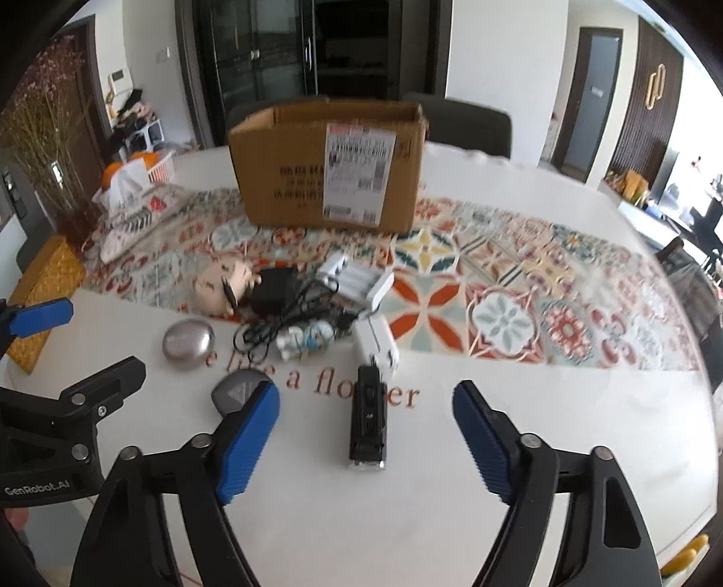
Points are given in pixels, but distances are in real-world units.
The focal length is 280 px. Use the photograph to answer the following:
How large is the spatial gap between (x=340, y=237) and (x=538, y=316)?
0.883 feet

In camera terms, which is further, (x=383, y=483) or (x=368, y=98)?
(x=368, y=98)

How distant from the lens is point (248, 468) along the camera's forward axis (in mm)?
76

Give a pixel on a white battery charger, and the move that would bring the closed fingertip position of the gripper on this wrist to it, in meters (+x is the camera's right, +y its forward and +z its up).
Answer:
[362,281], offset (-0.004, 0.172, 0.069)

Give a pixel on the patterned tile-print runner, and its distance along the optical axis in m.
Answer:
[497,289], 0.306 m

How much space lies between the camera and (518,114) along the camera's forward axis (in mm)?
1039

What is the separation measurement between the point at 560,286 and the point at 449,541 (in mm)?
331

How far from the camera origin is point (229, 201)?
43.8 cm

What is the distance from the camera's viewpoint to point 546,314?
0.283 m

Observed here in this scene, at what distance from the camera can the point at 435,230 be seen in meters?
0.372

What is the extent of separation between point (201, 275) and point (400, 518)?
31.2 centimetres

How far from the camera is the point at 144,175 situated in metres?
0.357

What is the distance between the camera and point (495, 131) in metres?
0.659

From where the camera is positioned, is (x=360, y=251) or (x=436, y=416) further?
(x=360, y=251)

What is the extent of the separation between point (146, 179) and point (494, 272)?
62.0 centimetres

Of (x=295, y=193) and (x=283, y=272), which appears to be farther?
(x=295, y=193)

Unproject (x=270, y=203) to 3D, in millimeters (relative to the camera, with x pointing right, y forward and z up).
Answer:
(-128, 344, 146)

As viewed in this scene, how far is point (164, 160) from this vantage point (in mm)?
473

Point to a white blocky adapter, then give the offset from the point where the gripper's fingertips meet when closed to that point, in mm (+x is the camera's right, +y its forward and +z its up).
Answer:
(374, 341), offset (6, 83, 14)

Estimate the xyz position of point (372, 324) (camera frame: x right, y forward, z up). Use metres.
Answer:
(0.006, 0.221, -0.011)
